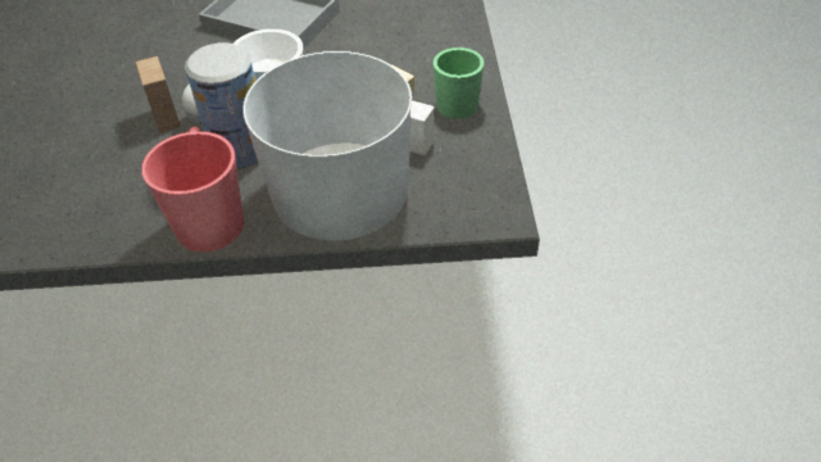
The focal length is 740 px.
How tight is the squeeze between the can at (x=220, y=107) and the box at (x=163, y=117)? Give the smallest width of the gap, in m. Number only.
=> 0.055
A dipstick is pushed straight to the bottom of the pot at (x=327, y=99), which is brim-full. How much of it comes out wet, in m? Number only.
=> 0.115
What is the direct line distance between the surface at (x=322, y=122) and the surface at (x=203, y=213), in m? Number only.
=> 0.185
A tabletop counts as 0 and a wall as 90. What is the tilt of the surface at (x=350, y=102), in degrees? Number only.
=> 86
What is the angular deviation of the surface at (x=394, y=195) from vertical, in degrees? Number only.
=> 4
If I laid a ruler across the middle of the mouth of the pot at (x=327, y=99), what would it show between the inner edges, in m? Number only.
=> 0.155
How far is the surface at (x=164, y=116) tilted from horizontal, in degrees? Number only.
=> 90
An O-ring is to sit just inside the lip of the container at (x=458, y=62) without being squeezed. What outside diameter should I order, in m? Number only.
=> 0.049
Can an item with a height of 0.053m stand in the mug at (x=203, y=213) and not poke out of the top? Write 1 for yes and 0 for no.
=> 1
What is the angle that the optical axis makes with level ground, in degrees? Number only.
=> 48
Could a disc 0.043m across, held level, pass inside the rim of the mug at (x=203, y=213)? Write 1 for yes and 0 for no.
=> 1
